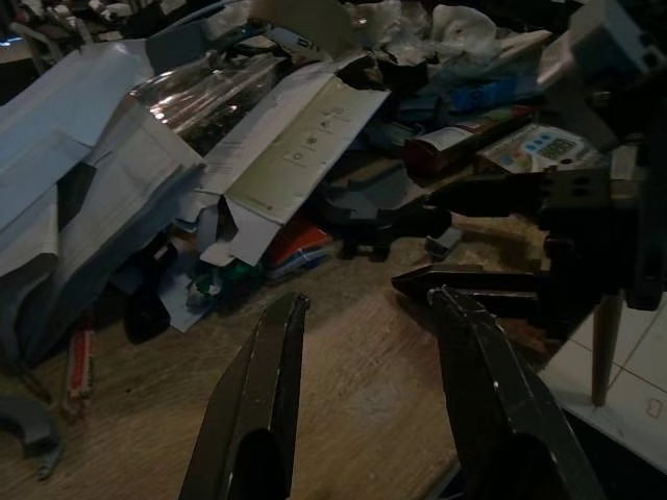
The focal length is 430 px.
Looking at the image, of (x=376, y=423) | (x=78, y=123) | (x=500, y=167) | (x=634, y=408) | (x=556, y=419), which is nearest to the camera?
(x=556, y=419)

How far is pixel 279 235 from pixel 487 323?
0.20 m

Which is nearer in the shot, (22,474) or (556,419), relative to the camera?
(556,419)

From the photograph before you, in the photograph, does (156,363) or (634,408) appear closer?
(156,363)

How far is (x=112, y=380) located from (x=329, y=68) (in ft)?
0.82

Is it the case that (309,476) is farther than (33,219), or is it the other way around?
(33,219)

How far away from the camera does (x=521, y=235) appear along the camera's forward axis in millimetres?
279

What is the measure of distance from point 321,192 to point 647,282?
0.18 meters

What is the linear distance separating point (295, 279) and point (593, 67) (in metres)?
0.18

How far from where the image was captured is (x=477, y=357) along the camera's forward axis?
81 millimetres

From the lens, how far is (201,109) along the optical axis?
0.934 feet

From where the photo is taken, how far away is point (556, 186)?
212 millimetres

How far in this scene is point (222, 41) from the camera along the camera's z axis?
0.35m

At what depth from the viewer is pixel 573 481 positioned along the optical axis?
6.2 cm

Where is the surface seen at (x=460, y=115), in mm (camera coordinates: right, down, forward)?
(116, -124, 407)

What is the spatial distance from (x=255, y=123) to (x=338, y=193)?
0.08 meters

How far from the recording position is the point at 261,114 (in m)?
0.31

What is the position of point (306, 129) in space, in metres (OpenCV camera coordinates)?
(-0.020, -0.075, 0.276)

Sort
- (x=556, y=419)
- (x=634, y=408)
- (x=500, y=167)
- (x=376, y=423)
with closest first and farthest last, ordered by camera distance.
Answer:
(x=556, y=419) < (x=376, y=423) < (x=500, y=167) < (x=634, y=408)

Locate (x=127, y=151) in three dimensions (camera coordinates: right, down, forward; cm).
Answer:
(-11.3, -5.1, 23.1)

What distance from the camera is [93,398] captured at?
0.20 metres

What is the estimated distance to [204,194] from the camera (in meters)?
0.26

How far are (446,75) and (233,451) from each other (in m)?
0.40
